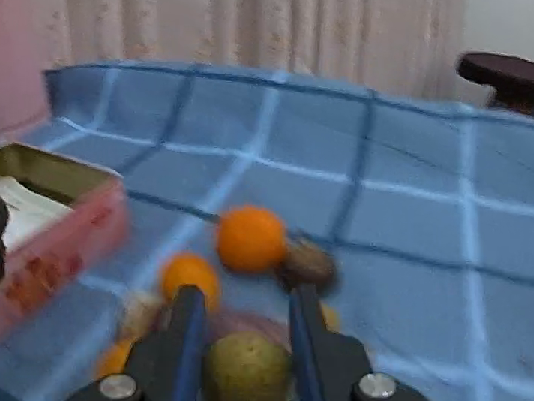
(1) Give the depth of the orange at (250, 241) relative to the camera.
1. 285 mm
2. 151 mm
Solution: 1.
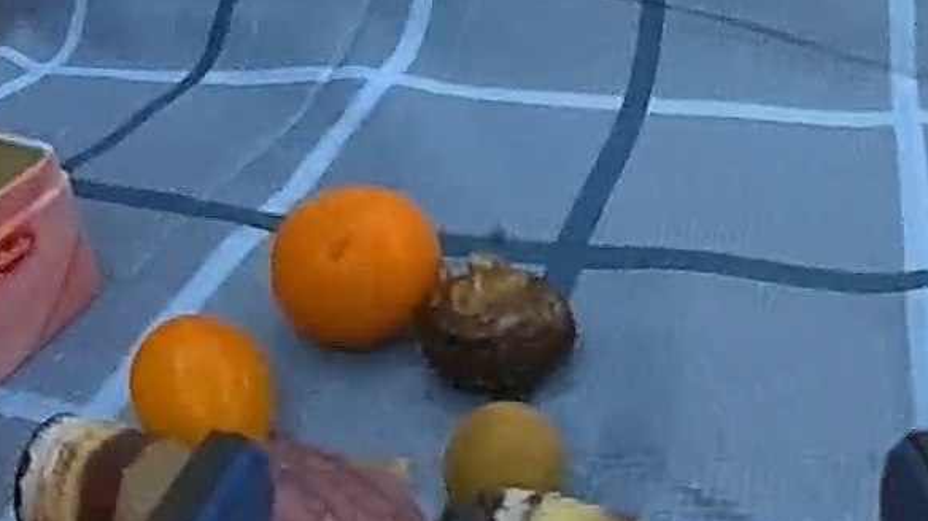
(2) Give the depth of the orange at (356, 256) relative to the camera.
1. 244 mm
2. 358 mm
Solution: 1.
